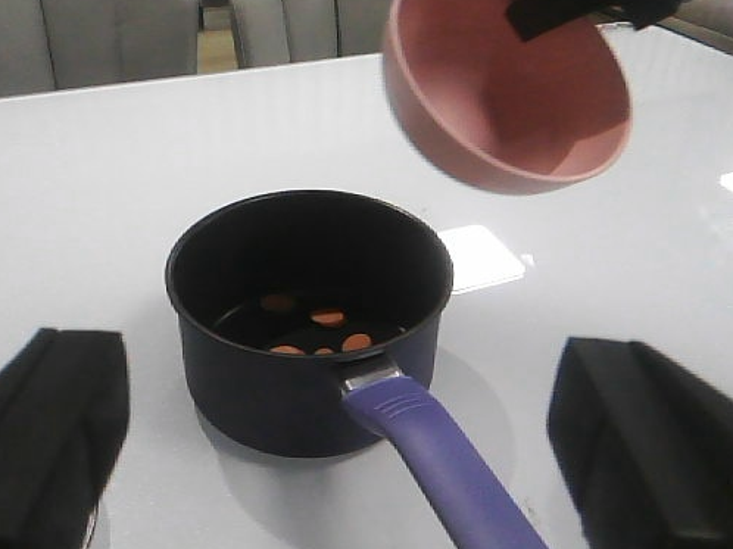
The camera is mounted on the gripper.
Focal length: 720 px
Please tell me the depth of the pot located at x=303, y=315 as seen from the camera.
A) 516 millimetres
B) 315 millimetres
A) 516 millimetres
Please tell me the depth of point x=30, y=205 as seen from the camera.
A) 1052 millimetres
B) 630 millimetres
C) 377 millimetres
B) 630 millimetres
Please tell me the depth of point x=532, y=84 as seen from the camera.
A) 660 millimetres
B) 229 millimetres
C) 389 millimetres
C) 389 millimetres
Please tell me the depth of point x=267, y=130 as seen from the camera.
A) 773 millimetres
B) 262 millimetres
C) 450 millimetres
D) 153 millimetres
A) 773 millimetres
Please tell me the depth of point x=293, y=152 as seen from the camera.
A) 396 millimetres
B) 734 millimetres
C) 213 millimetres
B) 734 millimetres
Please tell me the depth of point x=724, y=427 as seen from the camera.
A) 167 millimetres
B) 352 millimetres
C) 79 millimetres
C) 79 millimetres
